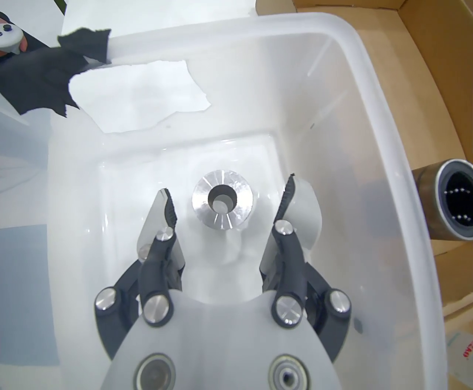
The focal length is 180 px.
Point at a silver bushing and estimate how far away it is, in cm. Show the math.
Position in the image: (222, 197)
Endpoints: (201, 178), (243, 221)
Size in pixels = sqrt((243 - 201)**2 + (221 - 178)**2) = 60 px
Real size ~ 3.8 cm
Distance = focal length * real size / size in pixels = 180 * 3.8 / 60 = 11.4 cm
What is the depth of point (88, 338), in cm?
13.6
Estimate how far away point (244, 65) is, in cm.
9.4
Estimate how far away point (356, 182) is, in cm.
8.4
